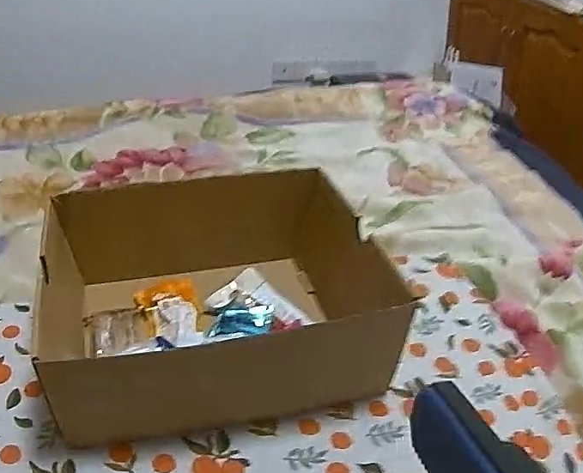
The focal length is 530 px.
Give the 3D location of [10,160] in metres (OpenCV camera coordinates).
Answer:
(-0.520, -0.144, 0.881)

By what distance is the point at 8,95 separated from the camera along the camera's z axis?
1628 mm

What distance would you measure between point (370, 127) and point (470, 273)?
19.30 inches

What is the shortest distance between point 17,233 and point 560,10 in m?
1.647

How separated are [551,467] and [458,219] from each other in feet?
1.510

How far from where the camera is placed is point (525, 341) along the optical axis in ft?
1.958

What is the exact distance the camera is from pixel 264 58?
1903 mm

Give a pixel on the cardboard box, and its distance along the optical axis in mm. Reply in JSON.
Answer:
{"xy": [224, 387], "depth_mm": 408}

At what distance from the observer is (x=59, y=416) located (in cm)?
37.6

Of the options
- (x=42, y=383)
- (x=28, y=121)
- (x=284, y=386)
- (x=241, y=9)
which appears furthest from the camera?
(x=241, y=9)

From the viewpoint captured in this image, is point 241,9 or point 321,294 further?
point 241,9

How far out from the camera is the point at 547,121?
1.631 meters

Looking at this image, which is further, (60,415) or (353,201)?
(353,201)

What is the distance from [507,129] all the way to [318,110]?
1.528ft

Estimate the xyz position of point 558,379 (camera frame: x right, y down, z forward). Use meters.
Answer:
(0.320, 0.163, 0.548)

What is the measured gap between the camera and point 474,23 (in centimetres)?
189.0

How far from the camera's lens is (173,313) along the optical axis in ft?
1.767

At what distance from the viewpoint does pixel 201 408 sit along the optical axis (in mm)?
419

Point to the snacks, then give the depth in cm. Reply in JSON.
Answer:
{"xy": [188, 315], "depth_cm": 54.3}
